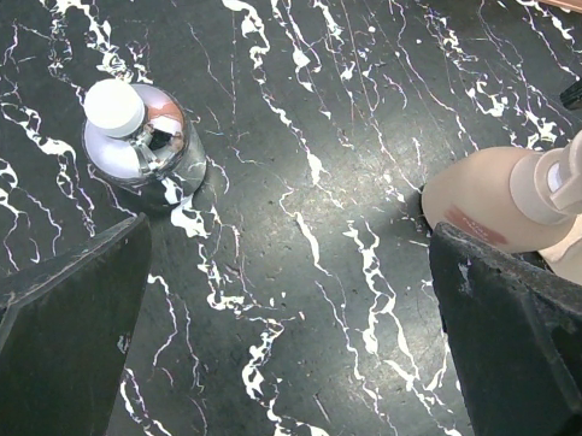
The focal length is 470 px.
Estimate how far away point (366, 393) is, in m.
0.401
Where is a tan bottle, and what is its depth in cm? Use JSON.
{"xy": [517, 199], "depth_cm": 29.3}
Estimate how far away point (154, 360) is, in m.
0.397
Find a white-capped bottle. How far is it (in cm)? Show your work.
Position in the image: (142, 145)
Opposite edges: (100, 172), (182, 109)
Size in pixels = √((182 − 100)² + (172 − 109)²) = 103 px
True size ≈ 6.9 cm
Distance = focal length × true size / size in pixels = 470 × 6.9 / 103 = 31.5 cm
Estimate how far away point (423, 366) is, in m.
0.409
